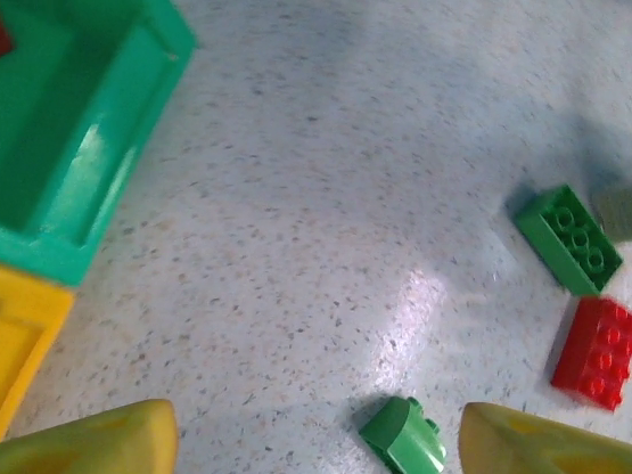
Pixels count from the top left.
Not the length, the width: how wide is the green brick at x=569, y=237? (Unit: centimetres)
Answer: 3.8 cm.
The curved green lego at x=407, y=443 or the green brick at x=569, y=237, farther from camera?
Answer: The green brick.
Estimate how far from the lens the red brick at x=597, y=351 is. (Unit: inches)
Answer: 10.3 in.
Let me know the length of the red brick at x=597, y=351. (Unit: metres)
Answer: 0.061 m.
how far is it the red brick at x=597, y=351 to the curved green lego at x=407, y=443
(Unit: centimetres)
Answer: 14.1 cm.
